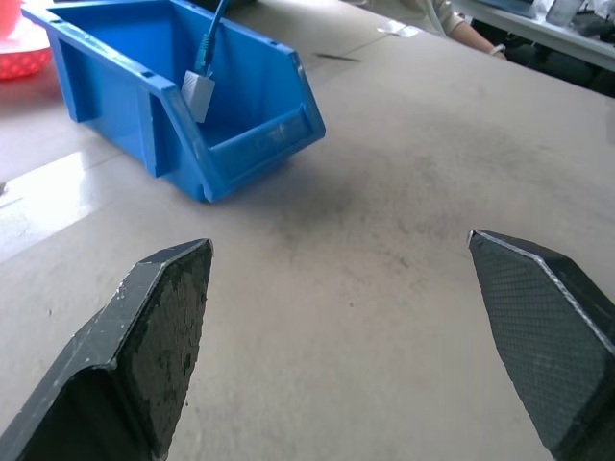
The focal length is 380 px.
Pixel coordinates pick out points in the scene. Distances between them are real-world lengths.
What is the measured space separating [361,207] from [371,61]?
292 millimetres

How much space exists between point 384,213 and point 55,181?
0.732 feet

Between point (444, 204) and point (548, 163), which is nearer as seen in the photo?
point (444, 204)

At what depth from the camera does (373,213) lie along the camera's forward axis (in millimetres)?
275

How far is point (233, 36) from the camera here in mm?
266

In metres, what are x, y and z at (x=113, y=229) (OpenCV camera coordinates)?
(-0.115, -0.002, 0.223)

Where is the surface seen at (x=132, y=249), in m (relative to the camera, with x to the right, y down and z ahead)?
(-0.100, 0.010, 0.215)

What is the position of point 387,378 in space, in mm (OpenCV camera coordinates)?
(39, 72, 186)

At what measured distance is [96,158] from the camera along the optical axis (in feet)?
0.868

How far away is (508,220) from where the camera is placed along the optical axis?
294mm

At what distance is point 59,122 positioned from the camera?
11.29 inches

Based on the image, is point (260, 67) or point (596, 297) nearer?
point (596, 297)

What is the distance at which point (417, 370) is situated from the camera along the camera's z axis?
0.191 m

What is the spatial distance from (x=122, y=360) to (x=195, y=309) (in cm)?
3.1

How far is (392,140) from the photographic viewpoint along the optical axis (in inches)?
13.98

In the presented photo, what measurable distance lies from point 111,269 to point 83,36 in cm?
13.4

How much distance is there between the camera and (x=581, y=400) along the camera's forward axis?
6.2 centimetres

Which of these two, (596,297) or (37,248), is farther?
(37,248)

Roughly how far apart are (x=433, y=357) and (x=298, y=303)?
0.252 ft

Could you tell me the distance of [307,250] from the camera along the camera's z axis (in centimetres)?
23.7

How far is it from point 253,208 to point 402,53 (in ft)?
1.312

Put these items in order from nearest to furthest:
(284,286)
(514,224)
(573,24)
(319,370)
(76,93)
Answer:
(319,370)
(284,286)
(76,93)
(514,224)
(573,24)

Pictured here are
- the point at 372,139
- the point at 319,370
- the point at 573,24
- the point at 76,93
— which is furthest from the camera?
the point at 573,24
